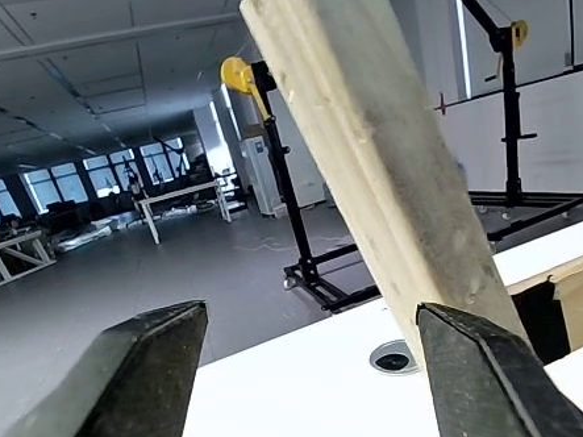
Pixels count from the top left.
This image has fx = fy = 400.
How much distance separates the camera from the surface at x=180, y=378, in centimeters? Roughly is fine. Around 8 cm.
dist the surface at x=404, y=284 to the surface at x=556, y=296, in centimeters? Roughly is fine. Around 5 cm.
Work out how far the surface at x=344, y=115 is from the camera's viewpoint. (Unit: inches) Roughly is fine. Around 3 in.
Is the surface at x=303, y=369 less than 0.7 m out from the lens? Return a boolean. True
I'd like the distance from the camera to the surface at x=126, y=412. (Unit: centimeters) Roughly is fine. Around 6 cm.
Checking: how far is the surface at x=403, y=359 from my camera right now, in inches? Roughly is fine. Around 13 in.
